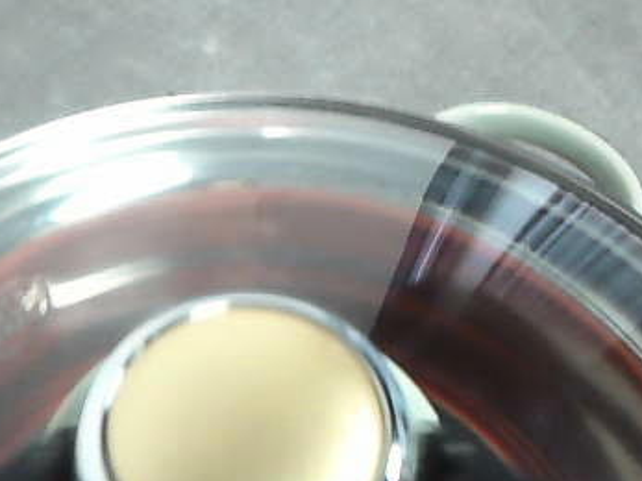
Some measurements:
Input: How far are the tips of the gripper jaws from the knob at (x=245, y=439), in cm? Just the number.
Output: 1.6
